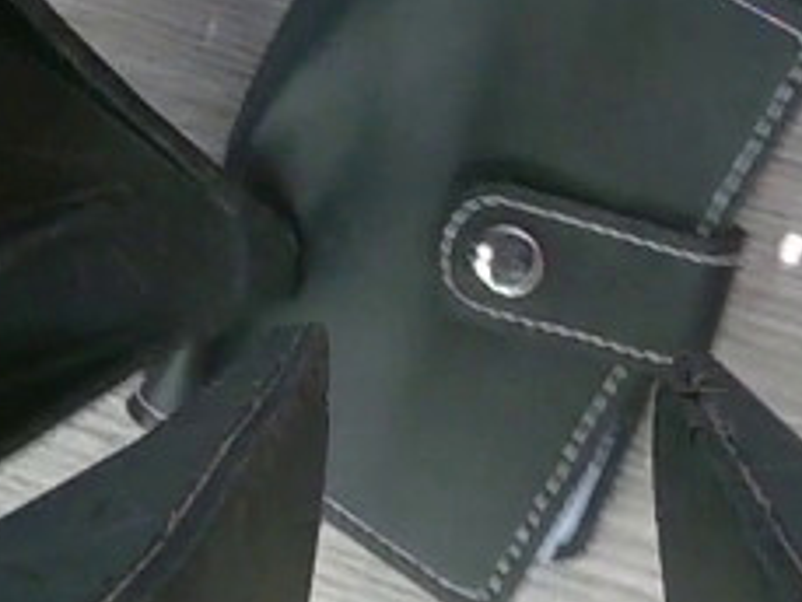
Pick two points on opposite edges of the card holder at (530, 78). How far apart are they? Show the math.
Real span ≈ 8.0 cm
Edge pixels: (240, 125), (721, 318)
Apparent span = √((721 - 240)² + (318 - 125)²) = 518 px
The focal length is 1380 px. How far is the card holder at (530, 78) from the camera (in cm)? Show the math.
Depth = focal length × real span / apparent span = 1380 × 8.0 / 518 = 21.3 cm
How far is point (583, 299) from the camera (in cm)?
20.2
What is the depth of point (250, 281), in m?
0.20
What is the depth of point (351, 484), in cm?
21.8
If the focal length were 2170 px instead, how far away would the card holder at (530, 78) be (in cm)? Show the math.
Depth = focal length × real span / apparent span = 2170 × 8.0 / 518 = 33.5 cm
